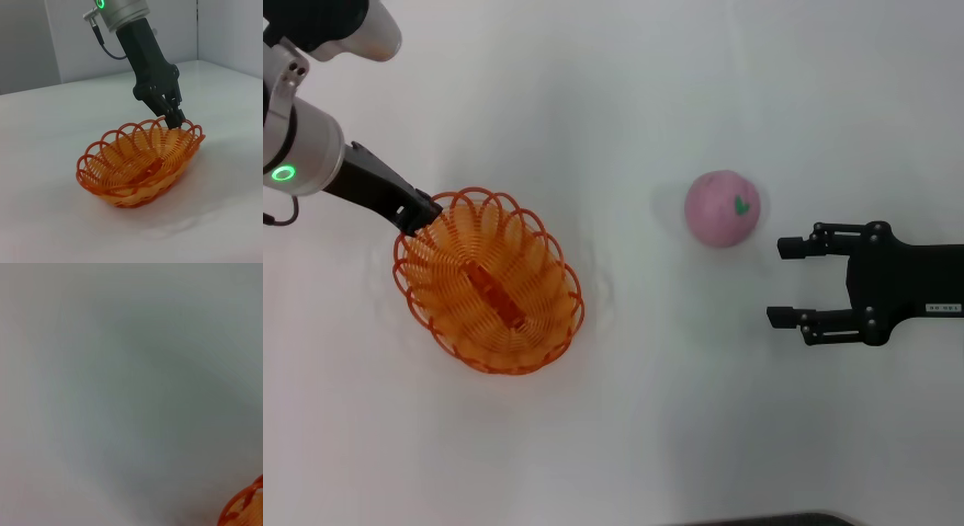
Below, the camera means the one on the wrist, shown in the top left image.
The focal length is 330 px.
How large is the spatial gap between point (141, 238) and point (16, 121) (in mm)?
418

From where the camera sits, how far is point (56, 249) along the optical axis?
1.023 ft

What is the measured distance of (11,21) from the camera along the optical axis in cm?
102.8

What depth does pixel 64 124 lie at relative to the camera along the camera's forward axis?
0.605 m

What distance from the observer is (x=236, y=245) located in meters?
0.290

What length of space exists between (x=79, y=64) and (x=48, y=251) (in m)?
0.636

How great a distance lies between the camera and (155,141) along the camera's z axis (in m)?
0.430

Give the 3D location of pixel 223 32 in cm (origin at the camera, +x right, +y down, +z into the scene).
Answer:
(23.1, -24.9, 83.3)

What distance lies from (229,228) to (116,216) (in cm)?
11.3

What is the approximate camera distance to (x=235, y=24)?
0.781m

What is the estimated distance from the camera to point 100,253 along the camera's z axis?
0.984ft

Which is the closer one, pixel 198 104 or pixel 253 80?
pixel 198 104

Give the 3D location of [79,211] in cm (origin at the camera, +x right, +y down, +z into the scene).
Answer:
(-5.5, 8.6, 36.0)

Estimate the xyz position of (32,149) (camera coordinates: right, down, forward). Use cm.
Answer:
(-15.1, 2.8, 51.8)

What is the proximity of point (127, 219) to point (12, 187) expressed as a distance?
0.553 ft

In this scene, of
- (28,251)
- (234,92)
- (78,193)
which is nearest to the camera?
(28,251)

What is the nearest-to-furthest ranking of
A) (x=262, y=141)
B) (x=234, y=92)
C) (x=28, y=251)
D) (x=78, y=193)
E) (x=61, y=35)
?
(x=28, y=251), (x=78, y=193), (x=262, y=141), (x=234, y=92), (x=61, y=35)

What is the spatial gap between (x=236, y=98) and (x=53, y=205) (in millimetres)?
413

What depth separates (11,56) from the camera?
1.069 metres

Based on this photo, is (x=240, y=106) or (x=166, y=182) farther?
(x=240, y=106)

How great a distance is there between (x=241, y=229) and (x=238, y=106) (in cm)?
33.1

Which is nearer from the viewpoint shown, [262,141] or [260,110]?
[262,141]

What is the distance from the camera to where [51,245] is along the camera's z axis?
31.7 cm
